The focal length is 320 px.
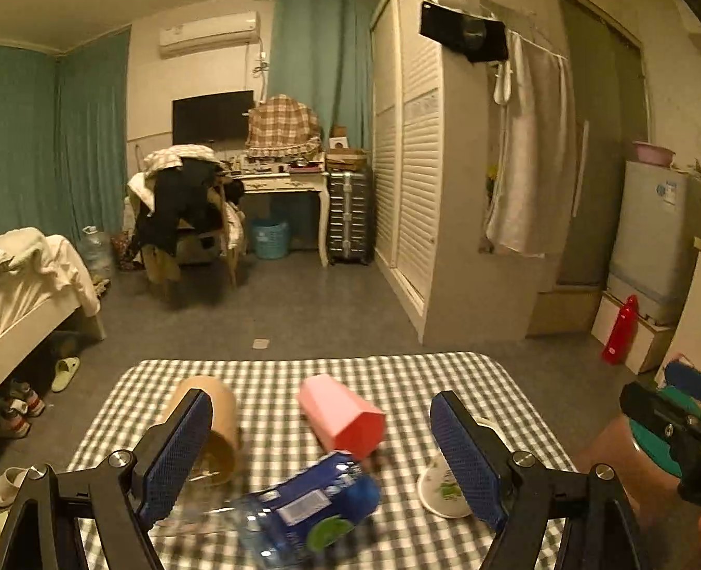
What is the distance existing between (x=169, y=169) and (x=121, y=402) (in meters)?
1.411

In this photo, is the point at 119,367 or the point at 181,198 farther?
the point at 181,198

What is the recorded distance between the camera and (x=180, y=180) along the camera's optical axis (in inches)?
53.97

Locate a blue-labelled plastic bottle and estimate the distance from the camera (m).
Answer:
(311, 514), 0.181 m

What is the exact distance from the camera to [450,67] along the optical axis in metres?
1.015

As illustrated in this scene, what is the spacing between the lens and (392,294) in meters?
2.008

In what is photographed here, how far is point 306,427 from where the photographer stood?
1.110 feet

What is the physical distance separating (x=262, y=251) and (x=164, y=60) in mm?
2154

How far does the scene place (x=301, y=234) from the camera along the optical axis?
106.30 inches

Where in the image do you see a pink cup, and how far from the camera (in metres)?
(339, 420), 0.282 metres

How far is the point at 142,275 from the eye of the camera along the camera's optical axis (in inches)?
86.97

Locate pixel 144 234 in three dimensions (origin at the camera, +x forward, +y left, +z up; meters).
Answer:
(1.518, 1.145, 0.308)

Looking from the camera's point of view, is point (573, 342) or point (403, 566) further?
point (573, 342)

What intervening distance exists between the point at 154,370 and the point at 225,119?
2.562m

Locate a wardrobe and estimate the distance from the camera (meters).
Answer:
(414,160), 1.662 meters

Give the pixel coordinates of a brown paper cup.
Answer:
[225, 414]

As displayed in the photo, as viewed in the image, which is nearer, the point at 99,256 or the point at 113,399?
the point at 113,399

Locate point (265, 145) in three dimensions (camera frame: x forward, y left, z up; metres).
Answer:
(2.310, 0.648, 1.115)

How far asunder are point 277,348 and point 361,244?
4.179 ft

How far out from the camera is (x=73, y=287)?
106.8 centimetres

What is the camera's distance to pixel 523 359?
1.365 metres
